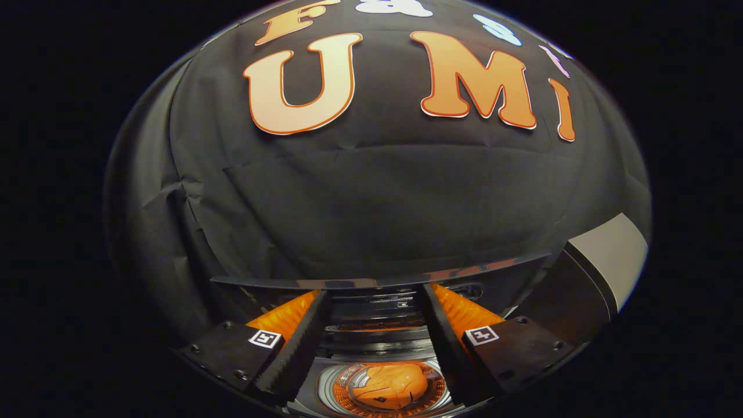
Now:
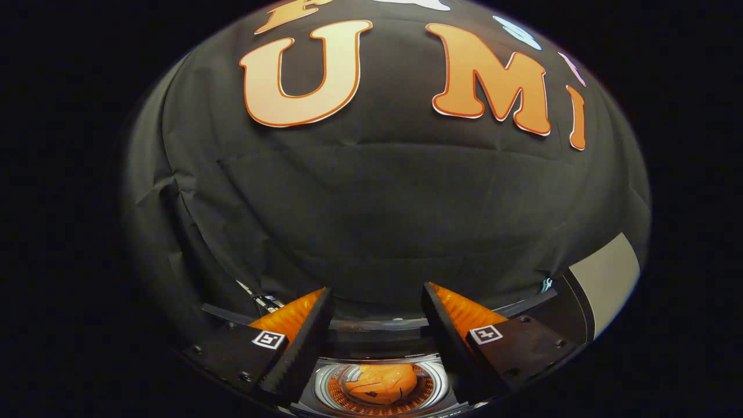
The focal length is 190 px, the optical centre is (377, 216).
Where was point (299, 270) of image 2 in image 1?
[304, 277]
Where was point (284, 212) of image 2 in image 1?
[288, 217]
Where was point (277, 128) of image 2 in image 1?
[281, 136]
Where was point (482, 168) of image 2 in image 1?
[474, 165]
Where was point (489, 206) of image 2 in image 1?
[486, 202]
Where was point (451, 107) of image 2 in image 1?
[438, 108]
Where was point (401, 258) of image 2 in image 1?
[404, 259]
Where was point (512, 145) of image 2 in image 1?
[500, 140]
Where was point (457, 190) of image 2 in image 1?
[453, 188]
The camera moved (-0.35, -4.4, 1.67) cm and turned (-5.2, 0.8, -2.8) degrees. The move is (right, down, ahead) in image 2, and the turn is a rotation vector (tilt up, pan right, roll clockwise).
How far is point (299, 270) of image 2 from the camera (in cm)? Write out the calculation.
In image 1: (304, 277)
Lens distortion: too large to triangulate
Depth by eye: about 64.8 cm
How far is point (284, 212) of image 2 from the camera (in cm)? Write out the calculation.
In image 1: (288, 217)
Lens distortion: too large to triangulate
Depth by eye: about 49.9 cm
